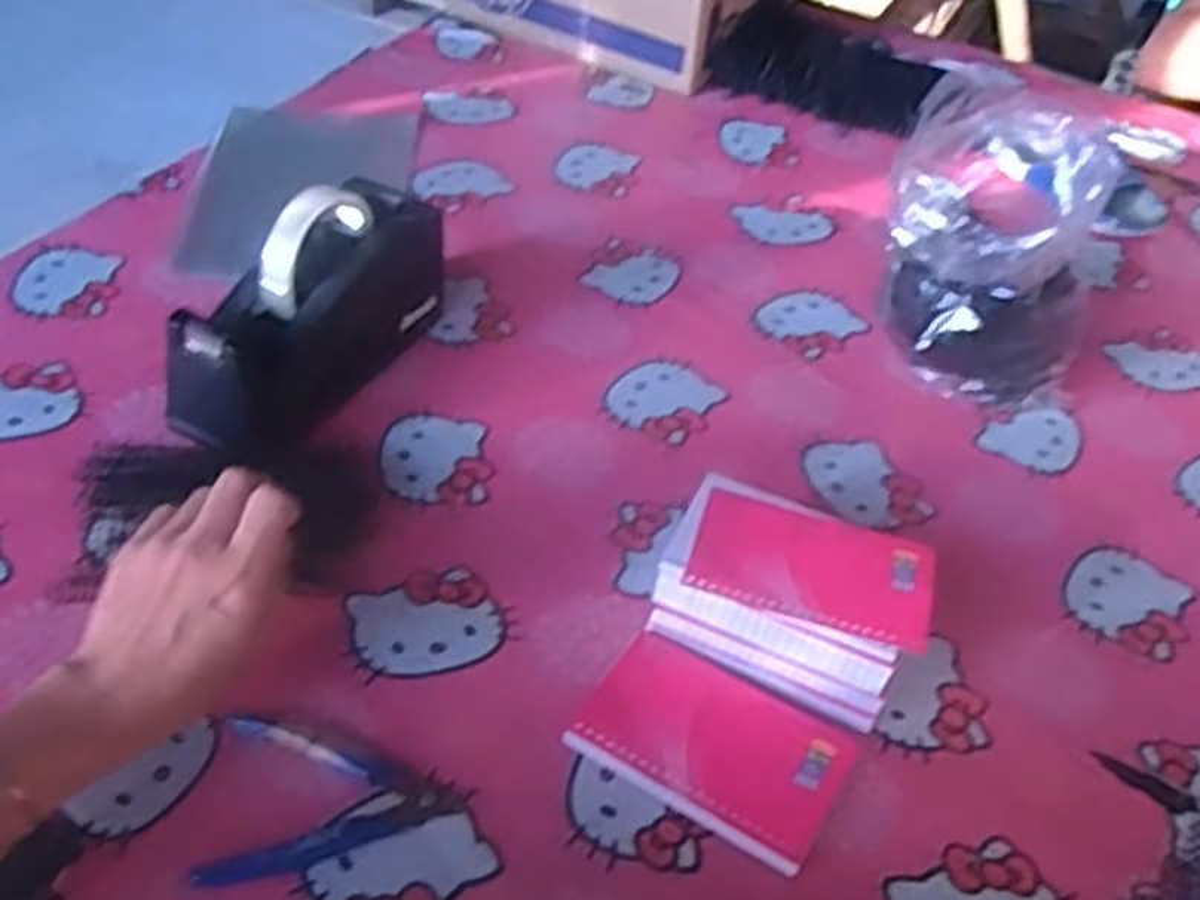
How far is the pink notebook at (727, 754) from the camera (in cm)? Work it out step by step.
Edge pixels: (601, 681), (829, 811)
Real span ~ 13.3 cm
Span in pixels = sqrt((829 - 601)**2 + (811 - 681)**2) = 262 px
Focal length ~ 1160 px
Distance from the camera = focal length * real span / span in pixels = 1160 * 13.3 / 262 = 58.9 cm
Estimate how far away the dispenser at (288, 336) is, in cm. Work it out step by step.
Edge pixels: (185, 437), (427, 201)
Real span ~ 21.3 cm
Span in pixels = sqrt((427 - 185)**2 + (437 - 201)**2) = 338 px
Distance from the camera = focal length * real span / span in pixels = 1160 * 21.3 / 338 = 73.1 cm
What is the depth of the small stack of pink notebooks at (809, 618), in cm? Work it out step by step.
Edge pixels: (672, 536), (923, 650)
Real span ~ 15.1 cm
Span in pixels = sqrt((923 - 672)**2 + (650 - 536)**2) = 276 px
Distance from the camera = focal length * real span / span in pixels = 1160 * 15.1 / 276 = 63.5 cm
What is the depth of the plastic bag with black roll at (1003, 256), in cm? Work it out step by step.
Edge pixels: (1032, 91), (949, 391)
Real span ~ 21.4 cm
Span in pixels = sqrt((1032 - 949)**2 + (391 - 91)**2) = 311 px
Distance from the camera = focal length * real span / span in pixels = 1160 * 21.4 / 311 = 79.8 cm
